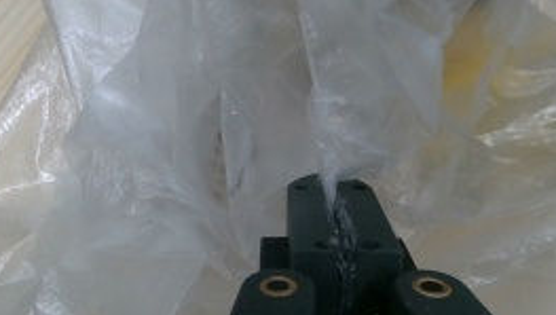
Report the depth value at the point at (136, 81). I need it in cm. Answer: Close to 16.5 cm.
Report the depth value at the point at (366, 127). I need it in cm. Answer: Close to 12.0 cm.
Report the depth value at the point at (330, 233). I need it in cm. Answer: Close to 8.4 cm.
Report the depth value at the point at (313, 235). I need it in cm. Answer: Close to 8.2 cm.
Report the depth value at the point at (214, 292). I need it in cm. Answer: Close to 13.0 cm.
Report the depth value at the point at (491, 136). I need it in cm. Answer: Close to 13.9 cm.
